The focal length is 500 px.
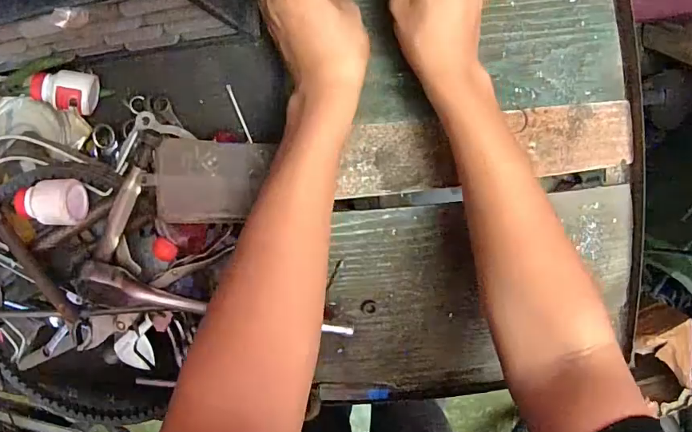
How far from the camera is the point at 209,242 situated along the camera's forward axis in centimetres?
40.6

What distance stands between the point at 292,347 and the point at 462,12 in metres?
0.28

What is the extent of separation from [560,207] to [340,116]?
254mm

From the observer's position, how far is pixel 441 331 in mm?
495

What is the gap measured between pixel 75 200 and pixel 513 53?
1.390ft

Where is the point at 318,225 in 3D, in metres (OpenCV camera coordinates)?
(-0.020, 0.007, 0.363)

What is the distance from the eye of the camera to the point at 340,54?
0.36 m

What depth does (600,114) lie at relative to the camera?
0.45 meters

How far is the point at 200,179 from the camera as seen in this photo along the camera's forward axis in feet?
1.26

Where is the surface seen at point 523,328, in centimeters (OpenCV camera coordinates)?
(12.6, 8.4, 33.3)

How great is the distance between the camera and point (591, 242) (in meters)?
0.47

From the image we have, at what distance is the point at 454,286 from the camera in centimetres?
48.9

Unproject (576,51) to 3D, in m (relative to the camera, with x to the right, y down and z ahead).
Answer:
(0.233, -0.157, 0.434)

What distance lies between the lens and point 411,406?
0.68m

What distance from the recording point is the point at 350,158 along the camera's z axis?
0.46 m
